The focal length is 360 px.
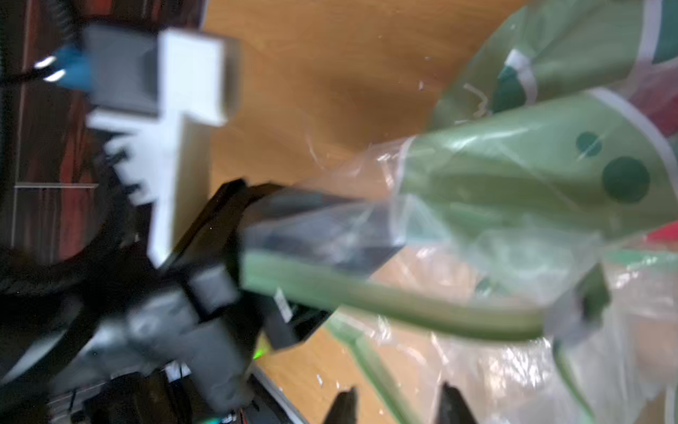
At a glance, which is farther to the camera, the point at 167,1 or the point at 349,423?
the point at 167,1

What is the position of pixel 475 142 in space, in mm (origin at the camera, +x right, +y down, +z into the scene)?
(50, -24, 126)

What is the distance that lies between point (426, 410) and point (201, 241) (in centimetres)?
20.7

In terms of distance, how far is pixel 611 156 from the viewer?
0.108 m

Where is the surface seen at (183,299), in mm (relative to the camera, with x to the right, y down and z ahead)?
(-57, 31, 146)

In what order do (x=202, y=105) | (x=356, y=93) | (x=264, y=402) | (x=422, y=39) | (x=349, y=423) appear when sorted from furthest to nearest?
(x=264, y=402) > (x=356, y=93) > (x=422, y=39) > (x=202, y=105) > (x=349, y=423)

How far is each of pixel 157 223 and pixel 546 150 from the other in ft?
0.489

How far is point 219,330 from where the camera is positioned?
0.485ft

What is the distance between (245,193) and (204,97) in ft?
0.154

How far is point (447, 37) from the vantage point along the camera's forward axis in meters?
0.274

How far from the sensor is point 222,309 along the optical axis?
0.496 feet

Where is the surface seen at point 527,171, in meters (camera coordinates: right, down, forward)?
(0.068, -0.014, 0.121)

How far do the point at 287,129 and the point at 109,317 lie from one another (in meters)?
0.270

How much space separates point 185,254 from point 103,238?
1.97 inches

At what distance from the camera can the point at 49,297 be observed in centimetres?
16.5

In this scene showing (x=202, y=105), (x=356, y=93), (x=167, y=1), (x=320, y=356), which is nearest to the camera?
(x=202, y=105)

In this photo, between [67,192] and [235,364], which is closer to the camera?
[235,364]

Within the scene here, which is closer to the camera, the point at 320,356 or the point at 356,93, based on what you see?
the point at 356,93

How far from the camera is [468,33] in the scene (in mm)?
262

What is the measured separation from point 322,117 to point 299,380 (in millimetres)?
263

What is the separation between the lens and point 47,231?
0.586m

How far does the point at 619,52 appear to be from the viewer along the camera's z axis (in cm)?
11.8

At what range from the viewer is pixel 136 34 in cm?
13.4
